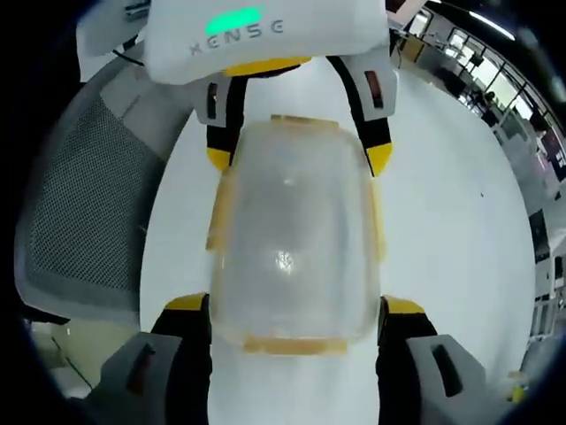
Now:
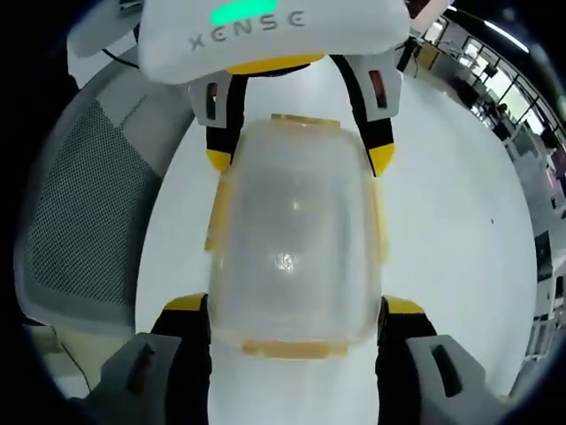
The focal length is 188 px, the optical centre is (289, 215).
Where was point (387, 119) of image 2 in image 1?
on the gripper
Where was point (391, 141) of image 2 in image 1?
on the gripper
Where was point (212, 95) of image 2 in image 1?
on the gripper
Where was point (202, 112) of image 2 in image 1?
on the gripper
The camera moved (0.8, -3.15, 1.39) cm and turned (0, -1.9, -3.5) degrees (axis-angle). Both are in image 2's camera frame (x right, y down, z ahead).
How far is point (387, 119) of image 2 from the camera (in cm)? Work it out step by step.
Match in image 1: it moves with the camera, so can't triangulate
Depth ≈ 9.3 cm
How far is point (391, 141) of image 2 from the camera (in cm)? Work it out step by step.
Match in image 1: it moves with the camera, so can't triangulate
Depth ≈ 10.5 cm
